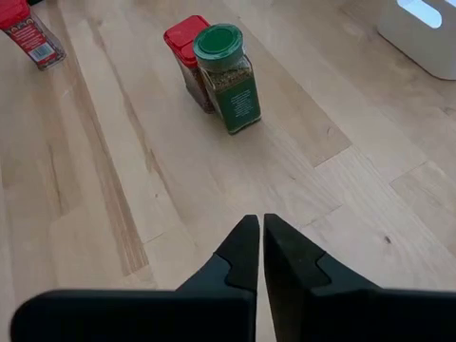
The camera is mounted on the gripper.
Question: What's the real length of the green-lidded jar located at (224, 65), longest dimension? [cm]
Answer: I'd guess 10.7 cm.

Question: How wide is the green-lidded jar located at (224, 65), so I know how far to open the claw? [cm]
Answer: It measures about 4.5 cm.

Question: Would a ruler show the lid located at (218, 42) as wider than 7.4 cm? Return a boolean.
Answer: False

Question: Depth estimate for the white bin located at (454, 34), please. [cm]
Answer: It's about 27.7 cm away.

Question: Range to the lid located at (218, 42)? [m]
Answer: Roughly 0.263 m.

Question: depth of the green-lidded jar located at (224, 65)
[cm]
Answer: 26.1 cm.

